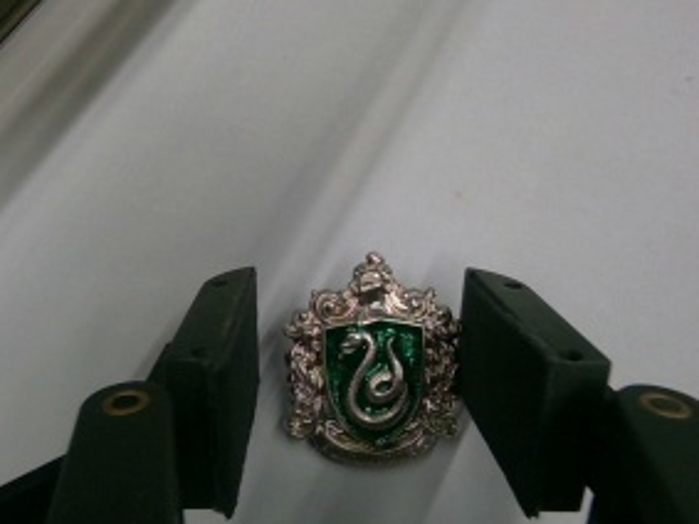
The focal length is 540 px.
How wide does the silver crest badge at (x=374, y=334) measure? Answer: Roughly 3.0 centimeters
